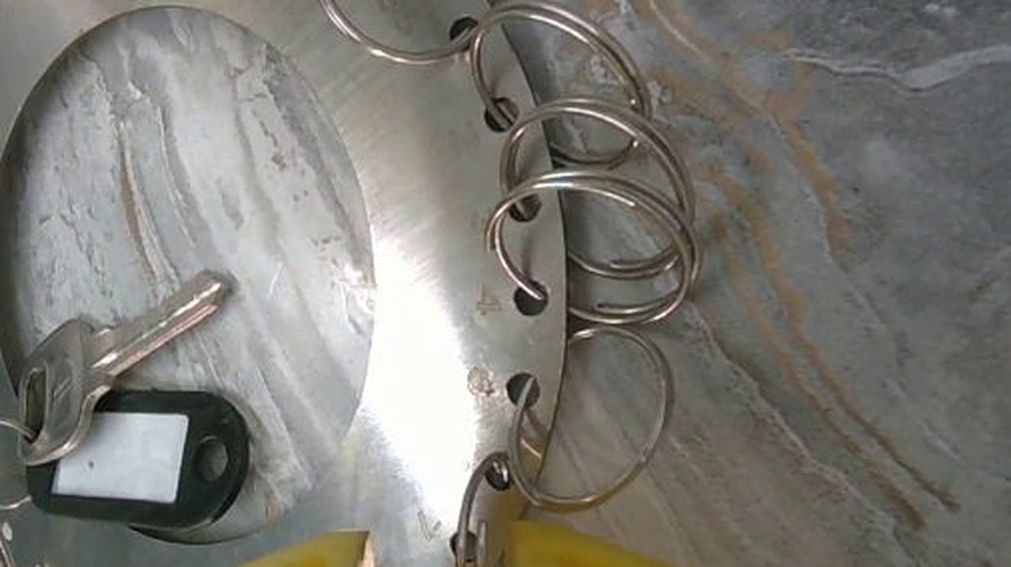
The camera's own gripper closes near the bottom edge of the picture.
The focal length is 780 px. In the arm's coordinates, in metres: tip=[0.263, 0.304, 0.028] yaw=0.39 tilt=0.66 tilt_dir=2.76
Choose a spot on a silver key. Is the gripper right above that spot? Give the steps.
Silver key: pixel (72, 368)
Spot straight below the gripper: (474, 540)
Offset right in the image ~ -0.079 m
Offset up in the image ~ 0.019 m
Image right, in the arm's axes = (cos(yaw), sin(yaw)) = (cos(0.39), sin(0.39)) = (0.925, 0.380)
Image up, in the arm's axes = (-sin(yaw), cos(yaw)) = (-0.380, 0.925)
Move = offset right * image right + offset up * image up = -0.079 * (0.925, 0.380) + 0.019 * (-0.380, 0.925) = (-0.080, -0.012) m
Goal = tip + move = (0.263, 0.304) + (-0.080, -0.012) = (0.183, 0.292) m
Distance to move = sqrt((-0.080)**2 + (-0.012)**2) = 0.081 m
Lined up (within 0.02 m)? 0.081 >= 0.02, so no
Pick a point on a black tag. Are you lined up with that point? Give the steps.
Black tag: pixel (160, 466)
Spot straight below the gripper: (474, 540)
Offset right in the image ~ -0.055 m
Offset up in the image ~ 0.004 m
Image right, in the arm's axes = (cos(yaw), sin(yaw)) = (cos(0.39), sin(0.39)) = (0.925, 0.380)
Image up, in the arm's axes = (-sin(yaw), cos(yaw)) = (-0.380, 0.925)
Move = offset right * image right + offset up * image up = -0.055 * (0.925, 0.380) + 0.004 * (-0.380, 0.925) = (-0.052, -0.017) m
Goal = tip + move = (0.263, 0.304) + (-0.052, -0.017) = (0.211, 0.287) m
Distance to move = sqrt((-0.052)**2 + (-0.017)**2) = 0.055 m
Lined up (within 0.02 m)? 0.055 >= 0.02, so no
